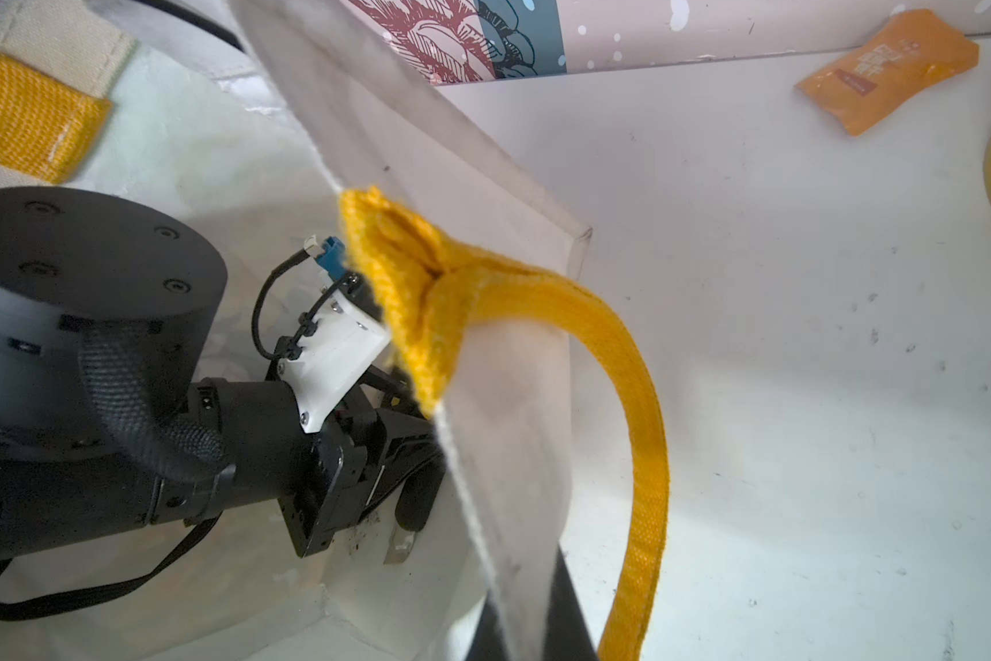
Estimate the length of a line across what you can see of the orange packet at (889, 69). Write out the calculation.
Actual span ≈ 5.2 cm
Edges: (871, 39), (907, 99)
Span in pixels = √((907 − 871)² + (99 − 39)²) = 70 px
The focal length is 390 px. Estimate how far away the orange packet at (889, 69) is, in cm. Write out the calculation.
Depth = focal length × actual span ÷ span in pixels = 390 × 5.2 ÷ 70 = 29.0 cm
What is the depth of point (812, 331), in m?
0.252
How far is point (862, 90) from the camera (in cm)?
28.1
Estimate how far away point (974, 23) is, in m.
0.300
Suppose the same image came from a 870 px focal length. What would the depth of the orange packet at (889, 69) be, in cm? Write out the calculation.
Depth = focal length × actual span ÷ span in pixels = 870 × 5.2 ÷ 70 = 64.6 cm
